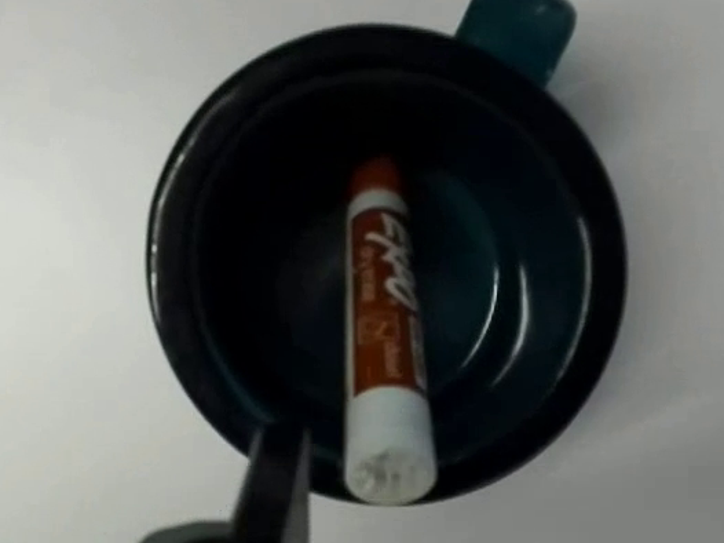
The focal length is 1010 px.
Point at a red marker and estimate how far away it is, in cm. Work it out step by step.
Position in the image: (384, 302)
Opposite edges: (346, 334), (420, 329)
Size in the image = sqrt((420 - 346)**2 + (334 - 329)**2) = 74 px
True size ~ 1.5 cm
Depth = focal length * true size / size in the image = 1010 * 1.5 / 74 = 20.5 cm
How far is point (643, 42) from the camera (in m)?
0.311
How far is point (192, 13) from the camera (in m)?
0.300
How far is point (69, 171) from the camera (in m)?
0.299
